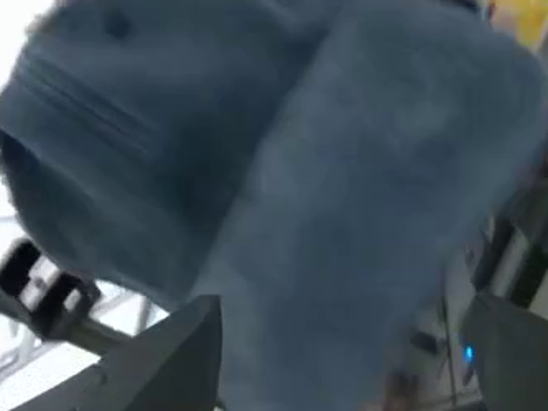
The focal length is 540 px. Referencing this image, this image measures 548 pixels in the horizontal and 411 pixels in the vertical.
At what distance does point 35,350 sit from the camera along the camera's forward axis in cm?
349.3

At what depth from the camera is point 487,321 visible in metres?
0.096

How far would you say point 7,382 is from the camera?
3.310 meters

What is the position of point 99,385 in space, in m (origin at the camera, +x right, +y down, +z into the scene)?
(-0.022, 0.023, 0.067)

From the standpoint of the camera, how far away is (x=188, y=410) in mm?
81

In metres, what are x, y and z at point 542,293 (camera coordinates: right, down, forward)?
(0.479, 0.157, 0.923)

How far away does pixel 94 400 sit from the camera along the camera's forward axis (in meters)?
0.063

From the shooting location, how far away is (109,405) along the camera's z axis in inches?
2.42

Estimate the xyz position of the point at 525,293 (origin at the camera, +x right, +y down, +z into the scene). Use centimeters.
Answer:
(46.0, 16.1, 94.6)

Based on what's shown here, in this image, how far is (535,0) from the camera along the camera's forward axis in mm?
971

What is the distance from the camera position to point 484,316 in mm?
98

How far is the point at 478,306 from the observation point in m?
0.106
